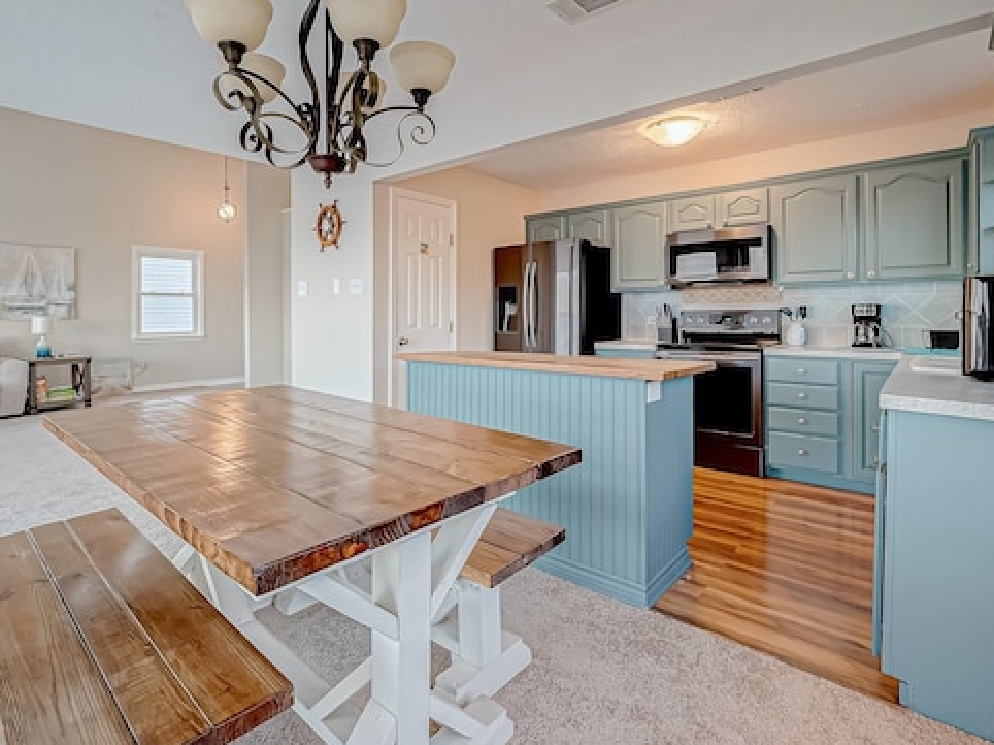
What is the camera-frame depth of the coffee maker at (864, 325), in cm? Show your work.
Edge pixels: (867, 302), (867, 347)
Real size parallel to the image plane ~ 31.5 cm
Size in pixels = 347 - 302 = 45 px
Focal length ~ 530 px
Distance from the camera = focal length * real size / size in pixels = 530 * 31.5 / 45 = 371.0 cm
